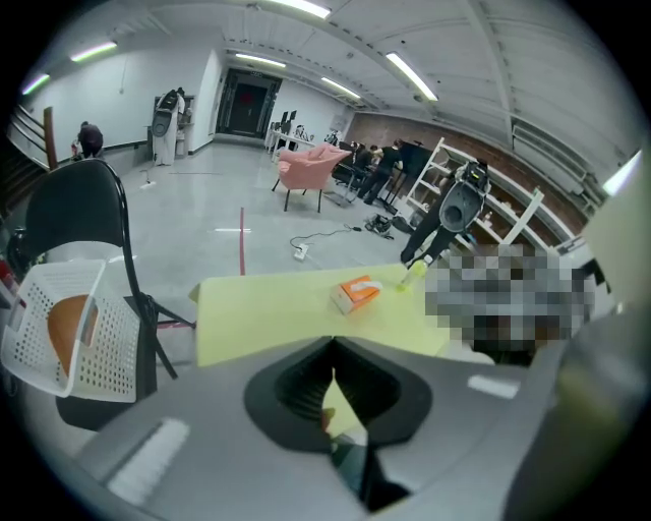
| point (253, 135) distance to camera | 4.3 meters |
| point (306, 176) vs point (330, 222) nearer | point (306, 176) |
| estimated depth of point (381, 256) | 1.8 meters |
